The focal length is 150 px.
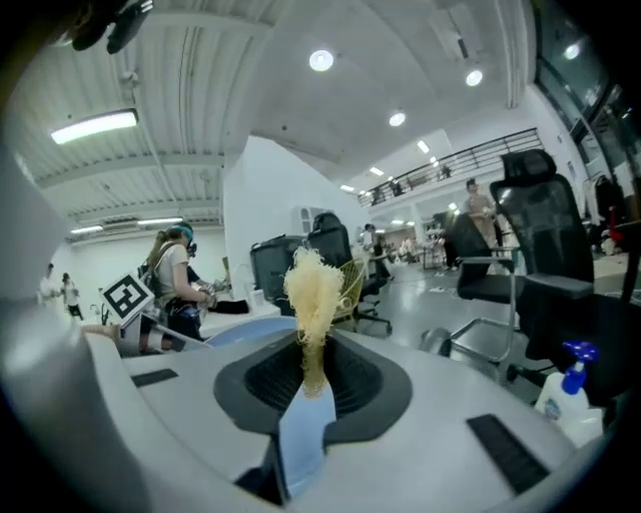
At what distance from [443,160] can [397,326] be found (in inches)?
226.85

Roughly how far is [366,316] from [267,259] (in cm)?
111.5

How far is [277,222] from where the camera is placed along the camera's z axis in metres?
2.684

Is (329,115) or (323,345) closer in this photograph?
(323,345)

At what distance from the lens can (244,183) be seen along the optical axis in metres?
1.661

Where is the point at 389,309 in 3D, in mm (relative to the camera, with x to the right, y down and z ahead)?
(880, 682, 1739)

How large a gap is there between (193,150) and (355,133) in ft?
18.335

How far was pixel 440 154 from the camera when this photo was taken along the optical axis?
149.73 inches

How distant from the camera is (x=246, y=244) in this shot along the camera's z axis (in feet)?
5.377

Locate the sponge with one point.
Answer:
(312,292)

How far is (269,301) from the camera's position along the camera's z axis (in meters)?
1.433

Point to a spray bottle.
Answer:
(567,386)

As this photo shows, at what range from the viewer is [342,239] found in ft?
3.799

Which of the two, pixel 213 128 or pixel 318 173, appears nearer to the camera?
pixel 213 128

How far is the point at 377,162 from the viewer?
5.575 metres

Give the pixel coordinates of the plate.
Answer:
[240, 330]

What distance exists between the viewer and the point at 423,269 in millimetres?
3745

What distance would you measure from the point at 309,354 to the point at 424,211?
6.015m

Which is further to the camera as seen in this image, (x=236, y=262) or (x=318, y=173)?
(x=318, y=173)

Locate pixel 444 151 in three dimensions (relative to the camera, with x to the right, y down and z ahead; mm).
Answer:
(4270, -3520, 3665)
